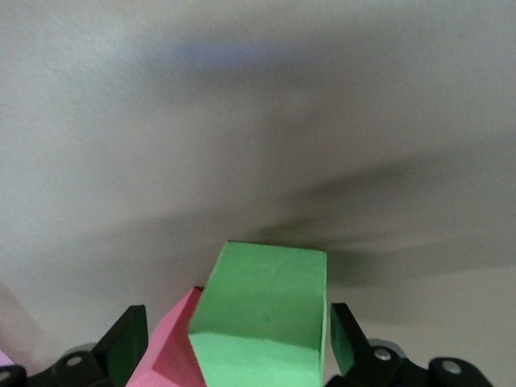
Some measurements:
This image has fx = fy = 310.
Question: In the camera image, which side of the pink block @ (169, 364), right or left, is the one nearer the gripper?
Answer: Right.

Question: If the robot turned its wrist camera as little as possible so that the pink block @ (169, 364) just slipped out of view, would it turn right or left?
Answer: Right.

